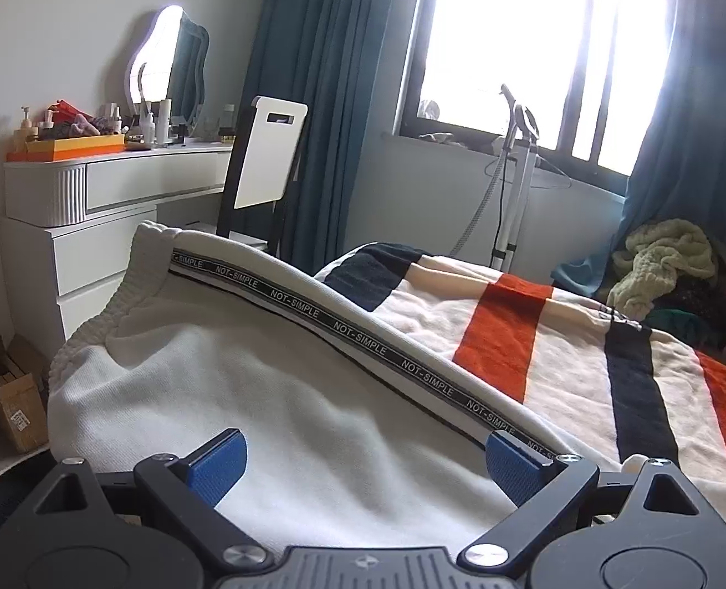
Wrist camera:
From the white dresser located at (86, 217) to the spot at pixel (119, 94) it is 67.8 cm.
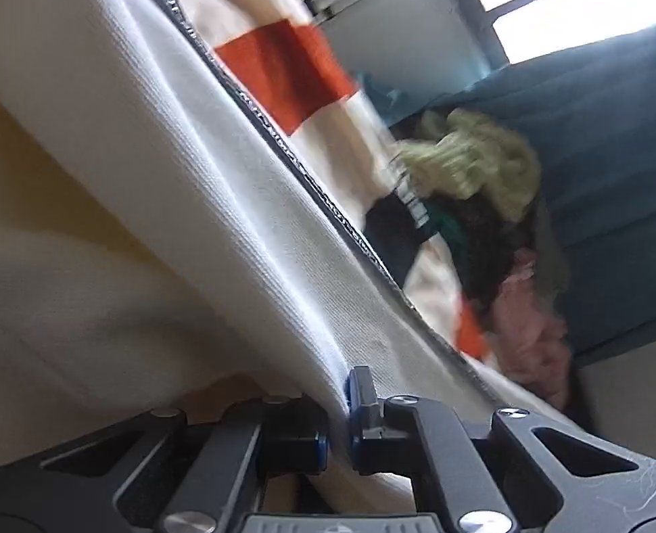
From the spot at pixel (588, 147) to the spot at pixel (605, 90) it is 21.8 cm.
